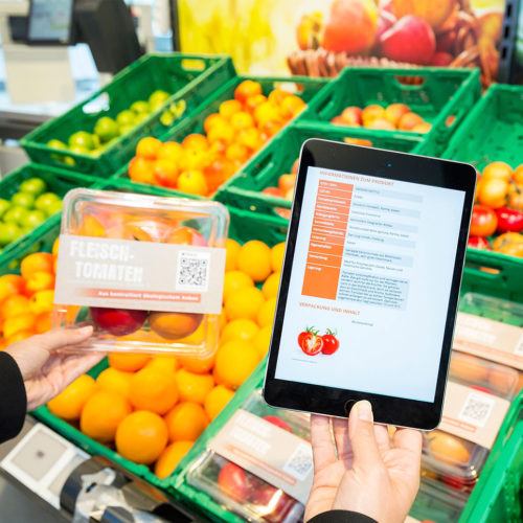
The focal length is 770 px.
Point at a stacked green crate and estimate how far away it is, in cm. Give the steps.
Position in the image: (121, 97)
Endpoints: (33, 160), (228, 58)
Size in pixels = √((228 − 33)² + (160 − 58)²) = 220 px
Actual size ≈ 43.8 cm
Depth = focal length × actual size / size in pixels = 770 × 43.8 / 220 = 153.3 cm
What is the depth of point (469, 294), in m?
0.958
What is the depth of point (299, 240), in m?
0.681
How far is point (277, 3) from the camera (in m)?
1.523
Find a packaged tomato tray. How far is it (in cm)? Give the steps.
Position in the image: (141, 271)
Endpoints: (62, 227), (219, 313)
Size in pixels = √((219 − 62)² + (313 − 227)²) = 179 px
Actual size ≈ 17.6 cm
Depth = focal length × actual size / size in pixels = 770 × 17.6 / 179 = 75.7 cm
